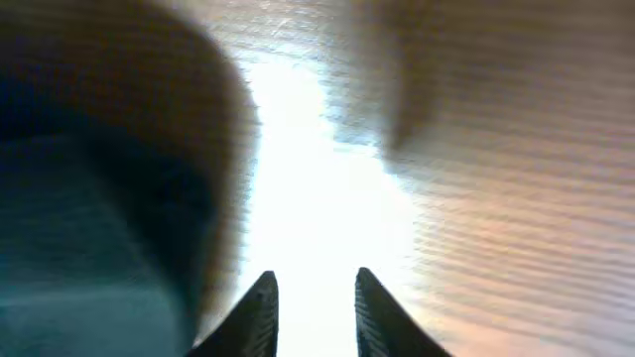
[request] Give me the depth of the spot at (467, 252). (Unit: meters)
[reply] Around 0.126 meters
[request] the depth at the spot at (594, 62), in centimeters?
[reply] Around 8.8 centimeters
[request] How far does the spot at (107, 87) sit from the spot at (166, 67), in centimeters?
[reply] Around 2.7 centimeters
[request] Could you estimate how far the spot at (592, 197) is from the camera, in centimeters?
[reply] Around 10.7 centimeters
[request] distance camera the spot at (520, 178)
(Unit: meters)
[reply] Around 0.108 meters
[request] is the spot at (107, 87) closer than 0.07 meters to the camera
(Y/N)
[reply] N
